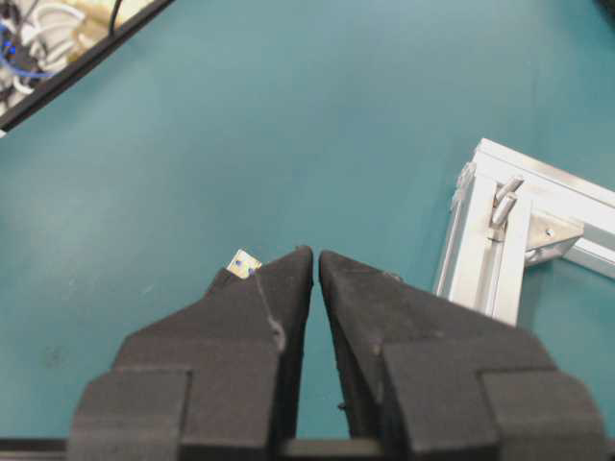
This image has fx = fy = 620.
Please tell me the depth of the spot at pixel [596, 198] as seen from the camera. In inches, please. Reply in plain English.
From the lens, the spot at pixel [596, 198] is about 11.8 in away.
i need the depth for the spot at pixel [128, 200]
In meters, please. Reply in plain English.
The spot at pixel [128, 200] has a depth from the camera of 0.270 m.
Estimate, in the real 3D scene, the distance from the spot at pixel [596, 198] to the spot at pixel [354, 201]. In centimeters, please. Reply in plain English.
Straight-line distance, the spot at pixel [596, 198] to the spot at pixel [354, 201]: 11.6 cm.
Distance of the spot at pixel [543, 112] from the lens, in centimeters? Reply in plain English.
The depth of the spot at pixel [543, 112] is 39.2 cm.
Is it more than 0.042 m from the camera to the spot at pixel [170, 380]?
yes
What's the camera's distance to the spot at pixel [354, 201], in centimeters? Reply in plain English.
The camera is separated from the spot at pixel [354, 201] by 30.3 cm.
